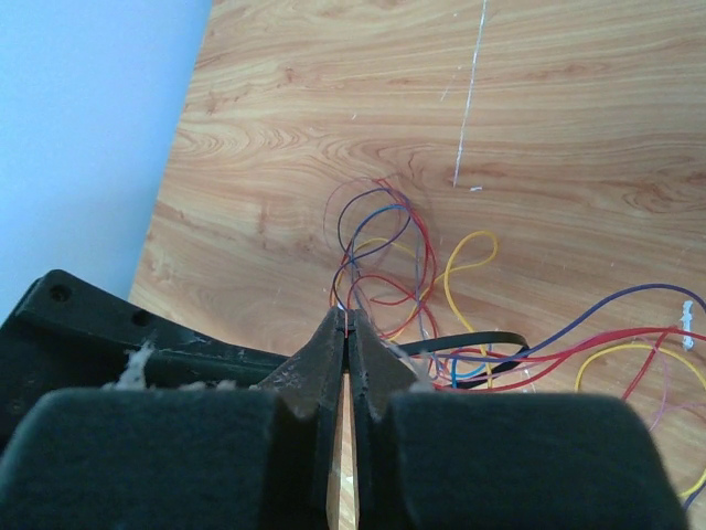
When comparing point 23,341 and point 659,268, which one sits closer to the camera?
point 23,341

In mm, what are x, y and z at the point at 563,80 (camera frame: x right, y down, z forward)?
(147, -126, 293)

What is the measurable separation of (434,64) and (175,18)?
557 mm

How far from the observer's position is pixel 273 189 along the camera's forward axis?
499mm

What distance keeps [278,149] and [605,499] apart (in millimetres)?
510

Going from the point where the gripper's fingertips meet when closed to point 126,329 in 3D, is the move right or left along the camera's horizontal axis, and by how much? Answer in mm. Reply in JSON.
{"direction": "left", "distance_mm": 86}

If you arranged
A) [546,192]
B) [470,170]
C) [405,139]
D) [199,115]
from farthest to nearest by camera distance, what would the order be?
1. [199,115]
2. [405,139]
3. [470,170]
4. [546,192]

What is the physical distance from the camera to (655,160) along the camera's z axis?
24.8 cm

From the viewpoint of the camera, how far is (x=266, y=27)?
0.58m

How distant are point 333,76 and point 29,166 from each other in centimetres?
49.6

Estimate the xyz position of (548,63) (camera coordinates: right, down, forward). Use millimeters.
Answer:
(141, -141, 302)

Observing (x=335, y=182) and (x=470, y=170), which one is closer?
(x=470, y=170)

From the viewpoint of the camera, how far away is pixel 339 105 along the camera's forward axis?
448 millimetres

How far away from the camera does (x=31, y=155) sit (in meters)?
0.63

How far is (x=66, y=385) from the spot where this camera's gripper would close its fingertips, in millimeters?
113

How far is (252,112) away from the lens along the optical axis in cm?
56.4

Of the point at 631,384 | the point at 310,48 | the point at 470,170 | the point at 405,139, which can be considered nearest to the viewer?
the point at 631,384

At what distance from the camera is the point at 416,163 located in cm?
36.6

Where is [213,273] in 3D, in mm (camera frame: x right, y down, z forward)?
(-177, 14, 556)

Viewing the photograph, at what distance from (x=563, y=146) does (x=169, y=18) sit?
2.287 ft

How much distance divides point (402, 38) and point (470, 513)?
442mm

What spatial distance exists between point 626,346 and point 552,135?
145mm

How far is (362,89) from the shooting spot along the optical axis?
0.43m

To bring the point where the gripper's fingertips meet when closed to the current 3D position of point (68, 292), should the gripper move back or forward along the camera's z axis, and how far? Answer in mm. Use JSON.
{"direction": "forward", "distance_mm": 26}

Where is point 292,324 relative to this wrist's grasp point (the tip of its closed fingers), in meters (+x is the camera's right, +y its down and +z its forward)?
(-0.051, 0.043, 0.286)

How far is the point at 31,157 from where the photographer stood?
2.078ft

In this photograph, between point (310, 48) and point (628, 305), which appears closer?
point (628, 305)
